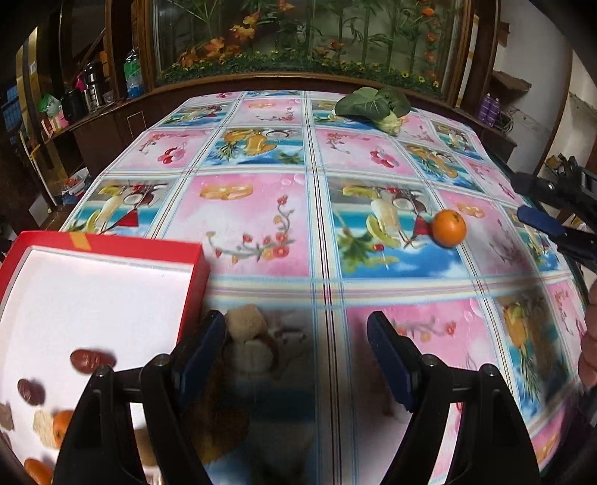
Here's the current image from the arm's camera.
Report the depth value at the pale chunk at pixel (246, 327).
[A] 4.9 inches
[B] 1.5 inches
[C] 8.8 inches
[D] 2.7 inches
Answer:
A
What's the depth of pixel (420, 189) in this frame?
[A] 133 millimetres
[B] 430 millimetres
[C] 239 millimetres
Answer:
C
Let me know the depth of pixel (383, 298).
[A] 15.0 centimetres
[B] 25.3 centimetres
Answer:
A
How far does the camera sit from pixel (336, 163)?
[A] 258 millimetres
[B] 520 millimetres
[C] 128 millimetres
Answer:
A
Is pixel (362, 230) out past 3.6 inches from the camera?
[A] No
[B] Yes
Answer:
B
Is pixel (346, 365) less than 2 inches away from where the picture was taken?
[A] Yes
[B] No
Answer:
B
